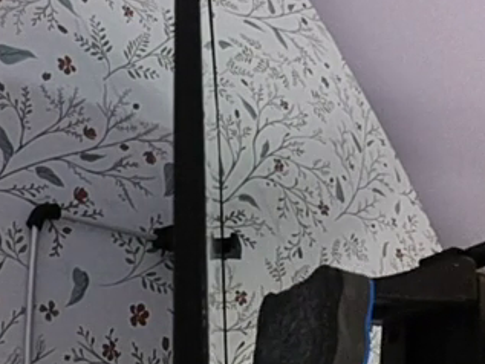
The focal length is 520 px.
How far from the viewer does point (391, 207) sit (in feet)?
2.263

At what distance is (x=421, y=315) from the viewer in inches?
8.98

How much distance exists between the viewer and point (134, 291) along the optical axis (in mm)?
353

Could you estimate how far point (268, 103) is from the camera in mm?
569

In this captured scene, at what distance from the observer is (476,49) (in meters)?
0.705

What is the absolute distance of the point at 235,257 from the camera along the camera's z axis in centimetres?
43.7

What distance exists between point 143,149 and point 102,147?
40 millimetres

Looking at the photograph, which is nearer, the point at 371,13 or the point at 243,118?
the point at 243,118

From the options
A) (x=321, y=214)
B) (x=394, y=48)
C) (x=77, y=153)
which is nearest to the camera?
(x=77, y=153)

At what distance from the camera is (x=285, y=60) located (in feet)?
2.088

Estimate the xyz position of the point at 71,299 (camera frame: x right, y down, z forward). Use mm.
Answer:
(-109, 76, 317)

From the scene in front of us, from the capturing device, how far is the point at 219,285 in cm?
41.3

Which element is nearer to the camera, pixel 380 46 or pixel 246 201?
pixel 246 201

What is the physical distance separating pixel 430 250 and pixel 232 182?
0.402 m

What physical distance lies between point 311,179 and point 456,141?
324 millimetres

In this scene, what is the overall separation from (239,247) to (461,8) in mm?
517

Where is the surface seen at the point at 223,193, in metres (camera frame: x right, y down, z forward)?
(-0.016, 0.010, 0.459)
